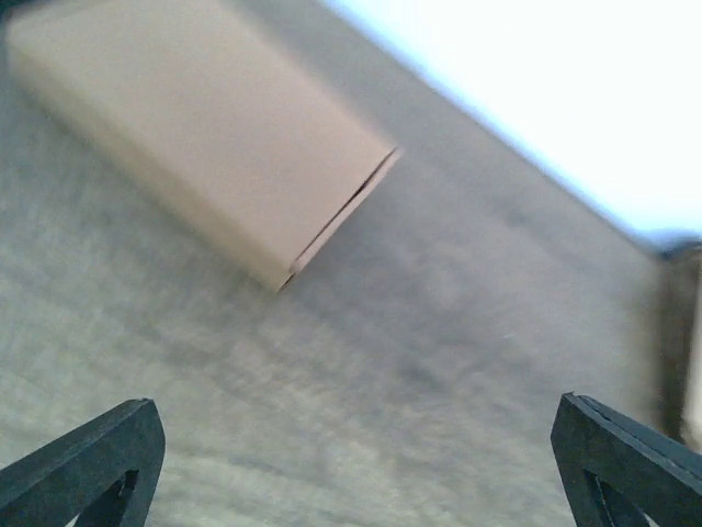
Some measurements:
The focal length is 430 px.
Input: Checking alignment with the box at (181, 88): does the arm go left or right?
Output: Left, I think.
Input: fingertips to the box at (181, 88), forward component along the tool axis only? [centimeters] Round it.
Output: Still 21 centimeters.
